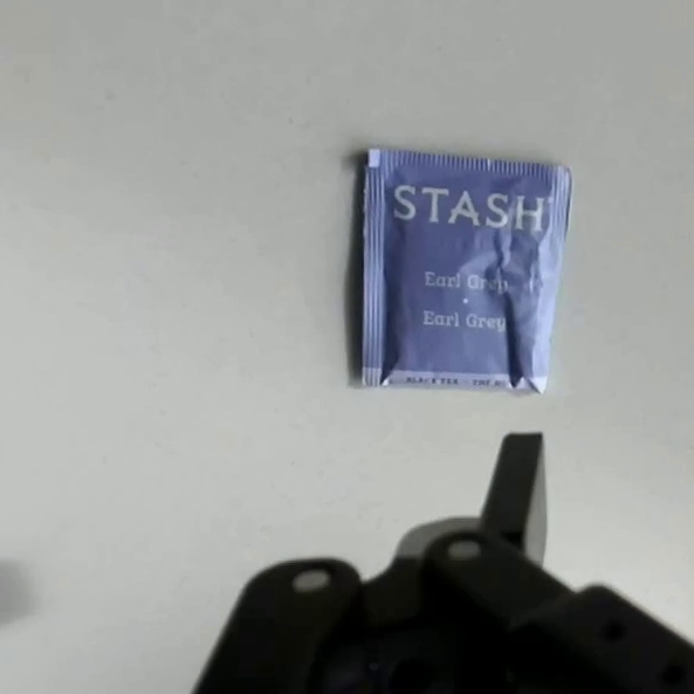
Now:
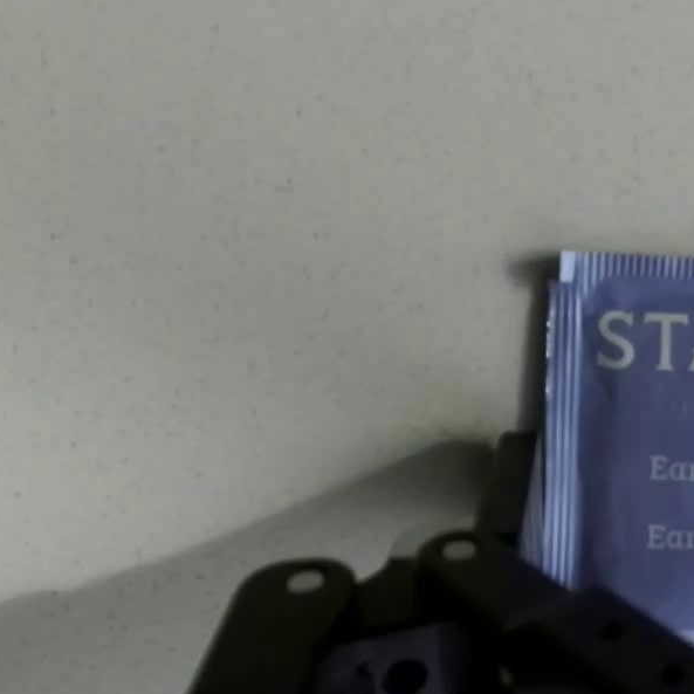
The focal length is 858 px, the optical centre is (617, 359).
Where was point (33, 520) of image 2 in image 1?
[191, 319]
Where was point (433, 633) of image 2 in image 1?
on the gripper
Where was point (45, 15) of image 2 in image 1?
[159, 37]
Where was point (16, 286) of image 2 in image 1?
[165, 192]
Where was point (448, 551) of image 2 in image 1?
on the gripper
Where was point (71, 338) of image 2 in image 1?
[198, 219]
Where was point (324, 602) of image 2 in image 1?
on the gripper
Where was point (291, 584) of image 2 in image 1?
on the gripper
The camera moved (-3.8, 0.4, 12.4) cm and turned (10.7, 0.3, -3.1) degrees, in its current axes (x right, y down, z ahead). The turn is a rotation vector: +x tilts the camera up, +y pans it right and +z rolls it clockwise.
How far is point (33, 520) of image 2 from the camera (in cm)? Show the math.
Same point in image 1: (191, 319)
Lens distortion: small
With the camera's turn undone = (191, 319) rotated by (-10.7, -0.3, 3.1) degrees = (181, 457)
Disparity in x = 181 - 33 = 148 px
Pixels from centre = 181 - 617 = -436 px
Depth = (focal length * move right - pixels from centre * move ahead) / disparity = (858 * (-3.8) - (-436) * 12.4) / 148 = (-3260.4 - (-5406.4)) / 148 = 2146 / 148 = 14.5 cm
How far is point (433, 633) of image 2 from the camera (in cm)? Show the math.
Same point in image 1: it moves with the camera, so can't triangulate
Estimated depth ≈ 11.3 cm
